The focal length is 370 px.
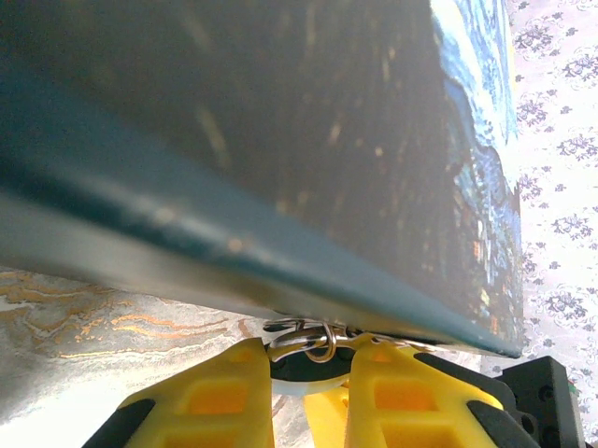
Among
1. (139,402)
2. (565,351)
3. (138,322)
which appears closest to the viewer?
(139,402)

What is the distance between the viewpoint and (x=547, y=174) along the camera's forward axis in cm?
52.9

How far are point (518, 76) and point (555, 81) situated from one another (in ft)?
0.170

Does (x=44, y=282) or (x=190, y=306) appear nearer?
(x=44, y=282)

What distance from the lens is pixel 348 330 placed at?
0.093 meters

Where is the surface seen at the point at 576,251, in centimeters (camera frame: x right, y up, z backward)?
(38.5, -3.8, -50.0)

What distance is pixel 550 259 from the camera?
515 mm

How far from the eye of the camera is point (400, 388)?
2.78 inches

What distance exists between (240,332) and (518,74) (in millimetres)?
624

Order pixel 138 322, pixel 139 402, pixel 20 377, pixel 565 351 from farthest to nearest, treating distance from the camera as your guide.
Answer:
pixel 565 351
pixel 138 322
pixel 20 377
pixel 139 402

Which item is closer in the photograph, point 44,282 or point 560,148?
point 44,282

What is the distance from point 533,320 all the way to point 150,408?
59.0cm

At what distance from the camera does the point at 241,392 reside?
0.225 feet

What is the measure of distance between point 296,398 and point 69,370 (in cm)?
11.0

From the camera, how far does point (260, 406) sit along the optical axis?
0.061 meters

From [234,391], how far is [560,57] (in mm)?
676

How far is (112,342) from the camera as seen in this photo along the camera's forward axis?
10.3 cm

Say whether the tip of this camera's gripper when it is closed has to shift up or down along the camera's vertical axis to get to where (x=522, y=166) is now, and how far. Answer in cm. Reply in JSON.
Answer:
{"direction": "up", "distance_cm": 12.1}

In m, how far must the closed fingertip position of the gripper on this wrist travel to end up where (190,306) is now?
0.050

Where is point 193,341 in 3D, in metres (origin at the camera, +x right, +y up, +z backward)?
(-0.036, -0.041, -0.127)

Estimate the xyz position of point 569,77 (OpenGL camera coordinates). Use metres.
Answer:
(0.396, 0.214, -0.527)

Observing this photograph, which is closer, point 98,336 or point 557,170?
point 98,336

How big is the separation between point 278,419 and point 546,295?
1.638ft

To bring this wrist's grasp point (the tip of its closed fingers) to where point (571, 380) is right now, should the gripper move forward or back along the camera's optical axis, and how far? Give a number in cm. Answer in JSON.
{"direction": "forward", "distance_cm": 39.5}

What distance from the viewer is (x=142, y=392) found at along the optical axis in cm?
6.6

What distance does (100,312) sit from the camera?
0.328 ft

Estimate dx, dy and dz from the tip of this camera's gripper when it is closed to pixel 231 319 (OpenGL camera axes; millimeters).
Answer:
(-27, -2, -47)
